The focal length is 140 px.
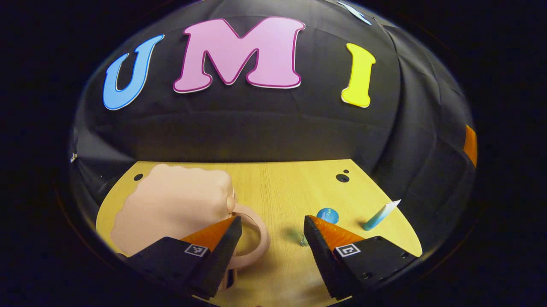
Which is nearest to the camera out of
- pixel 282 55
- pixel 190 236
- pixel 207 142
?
pixel 190 236

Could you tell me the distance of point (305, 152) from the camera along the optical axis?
0.54 m

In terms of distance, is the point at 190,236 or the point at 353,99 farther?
the point at 353,99

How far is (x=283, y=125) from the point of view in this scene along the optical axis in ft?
1.44

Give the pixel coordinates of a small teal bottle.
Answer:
(302,239)

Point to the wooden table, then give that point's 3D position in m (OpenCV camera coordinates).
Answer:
[282, 183], at (0.020, 0.104, 0.462)

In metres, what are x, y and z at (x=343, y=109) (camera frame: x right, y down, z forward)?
(0.239, -0.189, 0.424)

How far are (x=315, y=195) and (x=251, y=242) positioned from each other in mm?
256

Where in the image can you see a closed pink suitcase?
[171, 207]

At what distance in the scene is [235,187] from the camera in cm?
42.7

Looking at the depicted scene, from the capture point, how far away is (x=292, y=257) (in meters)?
0.22

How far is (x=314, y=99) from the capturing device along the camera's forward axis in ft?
1.27

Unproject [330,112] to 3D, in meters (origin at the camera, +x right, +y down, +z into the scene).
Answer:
(0.184, -0.171, 0.427)

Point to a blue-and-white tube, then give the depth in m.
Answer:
(380, 215), 0.214 m

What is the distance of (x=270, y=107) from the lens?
15.25 inches

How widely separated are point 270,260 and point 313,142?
18.01 inches

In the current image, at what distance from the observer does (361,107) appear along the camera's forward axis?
1.386 ft

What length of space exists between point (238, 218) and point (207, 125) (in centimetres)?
36.1

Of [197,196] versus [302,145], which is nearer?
[197,196]

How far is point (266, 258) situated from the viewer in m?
0.22

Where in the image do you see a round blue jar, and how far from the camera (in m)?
(327,214), 0.187 m

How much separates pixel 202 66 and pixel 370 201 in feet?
2.29
